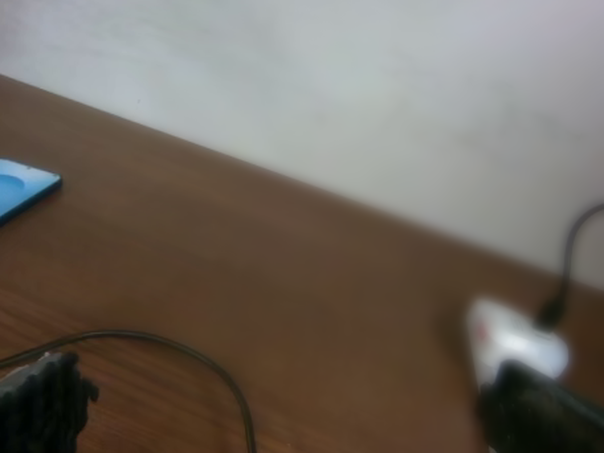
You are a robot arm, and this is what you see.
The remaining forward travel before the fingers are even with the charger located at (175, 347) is 17cm.
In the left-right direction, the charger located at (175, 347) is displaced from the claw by 8cm to the left.
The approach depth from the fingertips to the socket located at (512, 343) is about 20cm.
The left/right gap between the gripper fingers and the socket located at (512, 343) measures 17cm to the right.
